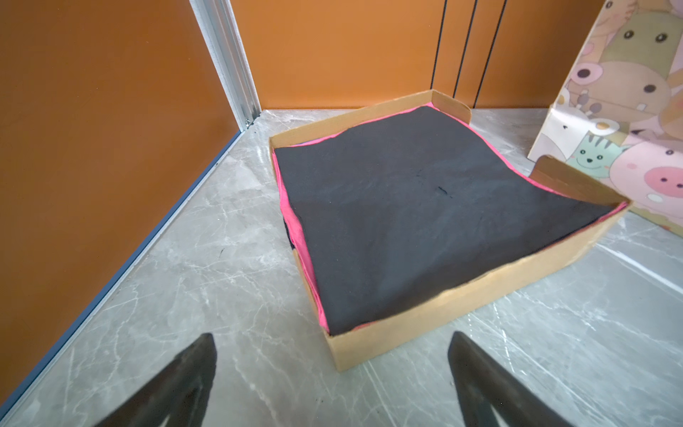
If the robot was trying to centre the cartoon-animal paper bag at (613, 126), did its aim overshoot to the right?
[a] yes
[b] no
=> [b] no
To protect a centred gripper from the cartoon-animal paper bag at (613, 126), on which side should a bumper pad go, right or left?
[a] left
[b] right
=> [b] right
